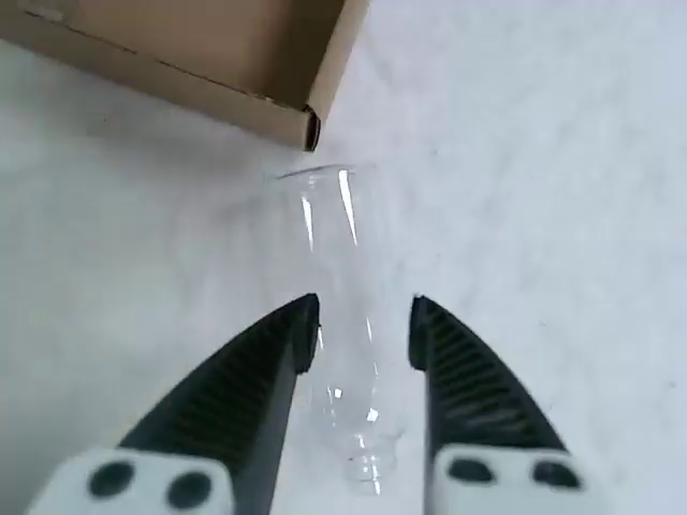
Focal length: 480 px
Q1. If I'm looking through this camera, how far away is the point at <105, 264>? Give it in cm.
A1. 18.3

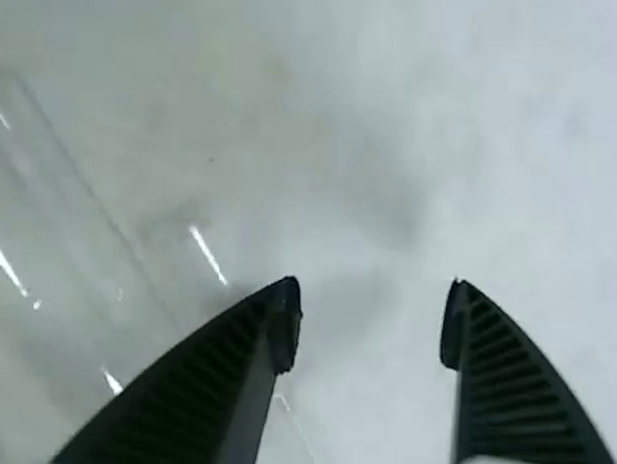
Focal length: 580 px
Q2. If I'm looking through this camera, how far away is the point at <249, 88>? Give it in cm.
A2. 13.1

